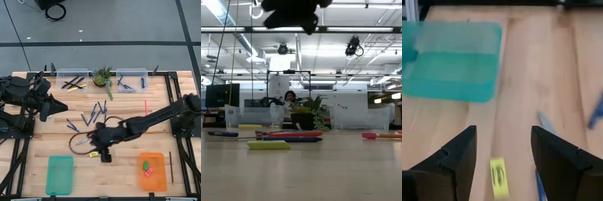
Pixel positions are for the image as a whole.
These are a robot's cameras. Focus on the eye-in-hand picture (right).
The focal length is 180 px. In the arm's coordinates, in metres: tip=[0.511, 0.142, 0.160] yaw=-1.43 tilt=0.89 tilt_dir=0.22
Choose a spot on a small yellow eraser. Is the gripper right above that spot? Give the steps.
Small yellow eraser: at (498, 177)
Where the gripper would land: (508, 174)
Gap right in the picture ~ -0.013 m
Gap up in the picture ~ -0.003 m
Picture right, in the arm's axes = (cos(yaw), sin(yaw)) = (cos(-1.43), sin(-1.43)) = (0.140, -0.990)
Picture up, in the arm's axes = (-sin(yaw), cos(yaw)) = (0.990, 0.140)
Move = gap right * picture right + gap up * picture up = -0.013 * (0.140, -0.990) + (-0.003) * (0.990, 0.140) = (-0.005, 0.012) m
New position = tip + move = (0.511, 0.142) + (-0.005, 0.012) = (0.506, 0.154) m
Length of the move = sqrt((-0.005)**2 + 0.012**2) = 0.013 m
Lined up (within 0.02 m)? 0.013 < 0.02, so yes
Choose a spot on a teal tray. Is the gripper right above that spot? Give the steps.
Teal tray: at (446, 62)
Where the gripper would land: (508, 174)
Gap right in the picture ~ -0.109 m
Gap up in the picture ~ 0.207 m
Picture right, in the arm's axes = (cos(yaw), sin(yaw)) = (cos(-1.43), sin(-1.43)) = (0.140, -0.990)
Picture up, in the arm's axes = (-sin(yaw), cos(yaw)) = (0.990, 0.140)
Move = gap right * picture right + gap up * picture up = -0.109 * (0.140, -0.990) + 0.207 * (0.990, 0.140) = (0.190, 0.137) m
New position = tip + move = (0.511, 0.142) + (0.190, 0.137) = (0.701, 0.279) m
Length of the move = sqrt(0.190**2 + 0.137**2) = 0.234 m
Lined up (within 0.02 m)? 0.234 >= 0.02, so no
